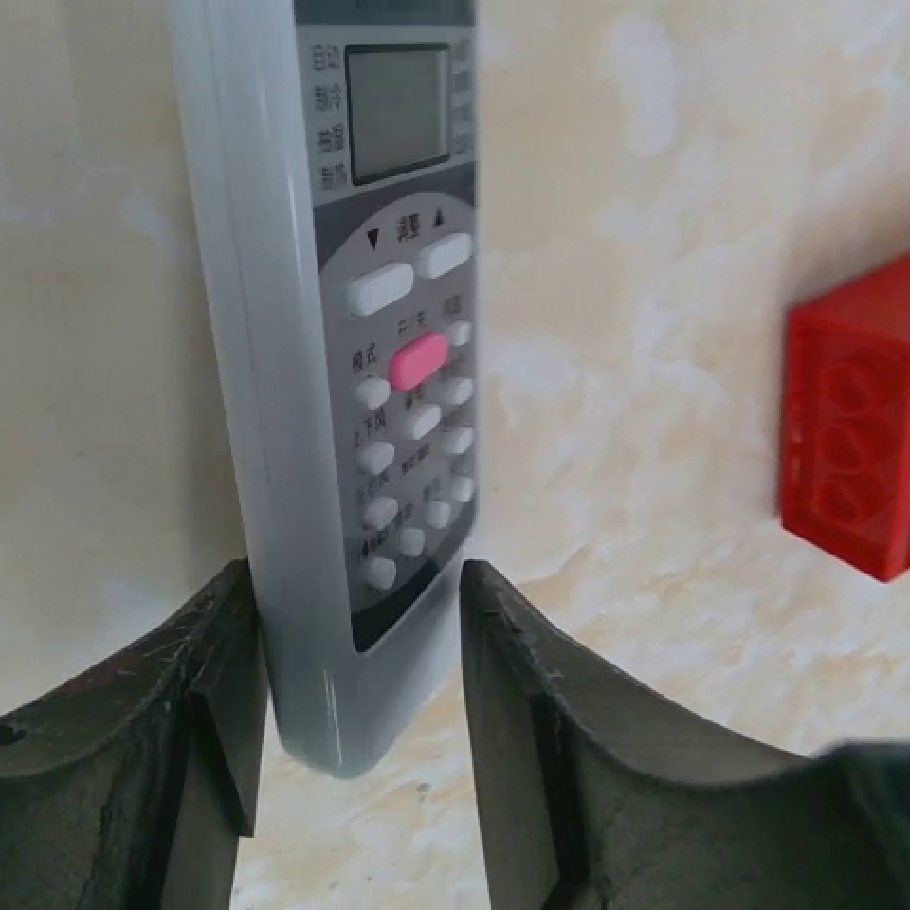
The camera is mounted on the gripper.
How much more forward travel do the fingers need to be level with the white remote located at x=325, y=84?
That'd be 1.6cm.
